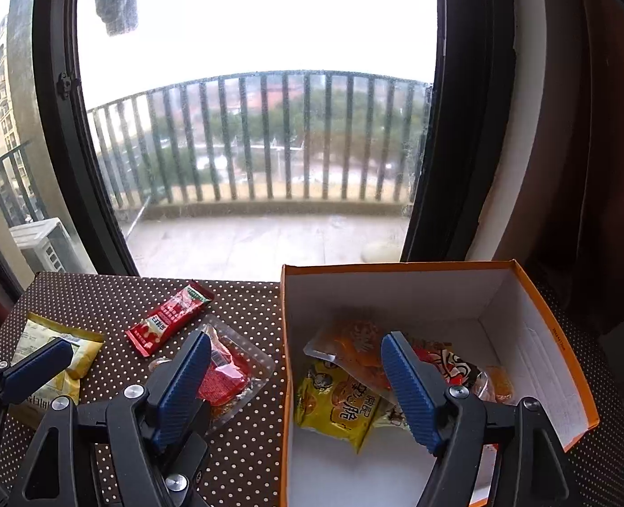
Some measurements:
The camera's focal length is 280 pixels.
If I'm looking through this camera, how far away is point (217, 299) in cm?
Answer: 37.1 centimetres.
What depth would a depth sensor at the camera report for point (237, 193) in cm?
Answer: 53.2 centimetres.
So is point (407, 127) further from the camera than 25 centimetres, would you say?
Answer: Yes.
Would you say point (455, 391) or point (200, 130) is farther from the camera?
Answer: Point (200, 130).
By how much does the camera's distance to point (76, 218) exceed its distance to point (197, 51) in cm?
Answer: 11.4 centimetres.
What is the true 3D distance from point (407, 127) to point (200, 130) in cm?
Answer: 37.2 centimetres.
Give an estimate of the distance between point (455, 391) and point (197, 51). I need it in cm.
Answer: 52.4 centimetres.
